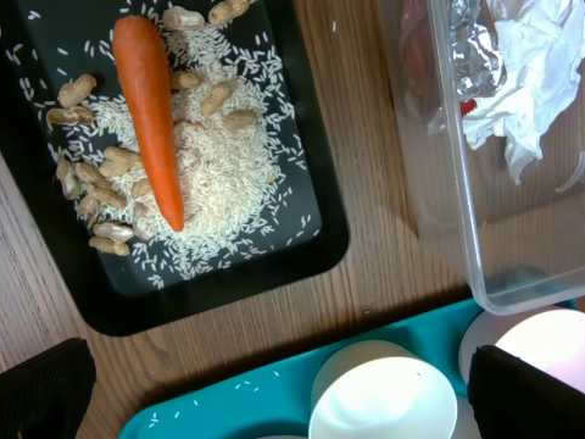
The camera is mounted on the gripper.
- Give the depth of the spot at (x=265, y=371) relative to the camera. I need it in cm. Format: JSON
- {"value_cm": 32.7}
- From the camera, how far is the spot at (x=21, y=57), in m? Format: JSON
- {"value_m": 0.243}
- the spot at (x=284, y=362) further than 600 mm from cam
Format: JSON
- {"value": false}
